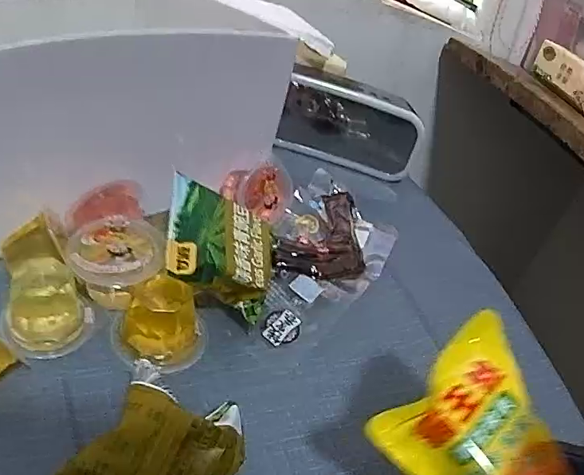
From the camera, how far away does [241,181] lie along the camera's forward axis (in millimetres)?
307

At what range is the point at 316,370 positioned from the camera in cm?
24.1

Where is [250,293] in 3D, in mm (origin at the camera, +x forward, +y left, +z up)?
(231, 20, -27)

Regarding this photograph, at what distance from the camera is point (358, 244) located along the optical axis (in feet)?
1.068

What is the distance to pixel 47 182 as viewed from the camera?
0.229 metres

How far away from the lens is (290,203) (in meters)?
0.331

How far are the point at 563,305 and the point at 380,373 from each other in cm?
122.9

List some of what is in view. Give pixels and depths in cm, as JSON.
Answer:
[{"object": "white open box", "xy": [29, 139], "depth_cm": 20.9}, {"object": "green packet", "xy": [221, 243], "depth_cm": 23.0}, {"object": "crumpled olive-gold packet", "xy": [157, 459], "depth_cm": 15.5}, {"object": "grey tray", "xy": [357, 124], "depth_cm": 41.4}]

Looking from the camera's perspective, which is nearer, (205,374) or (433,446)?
(433,446)

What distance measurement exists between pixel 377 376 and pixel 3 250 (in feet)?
0.668

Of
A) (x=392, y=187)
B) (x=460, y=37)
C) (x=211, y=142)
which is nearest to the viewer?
(x=211, y=142)

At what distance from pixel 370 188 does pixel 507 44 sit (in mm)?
593

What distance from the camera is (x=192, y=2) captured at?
13.87 inches

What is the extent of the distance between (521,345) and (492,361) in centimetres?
16.9

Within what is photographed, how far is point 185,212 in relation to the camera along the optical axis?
233 millimetres

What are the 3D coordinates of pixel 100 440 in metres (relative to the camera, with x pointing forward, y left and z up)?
(0.154, 0.067, -0.072)

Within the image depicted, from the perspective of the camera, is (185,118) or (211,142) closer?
(185,118)

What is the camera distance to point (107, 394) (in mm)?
190
